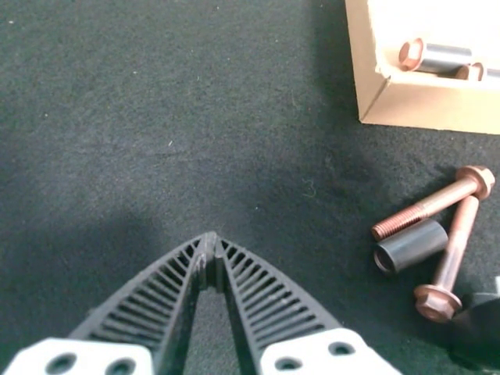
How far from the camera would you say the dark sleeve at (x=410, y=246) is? The dark sleeve at (x=410, y=246) sits 16.9 cm from the camera.
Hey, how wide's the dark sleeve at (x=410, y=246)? The width of the dark sleeve at (x=410, y=246) is 1.6 cm.
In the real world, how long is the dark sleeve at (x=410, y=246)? From one end to the other, the dark sleeve at (x=410, y=246) is roughly 3.7 cm.
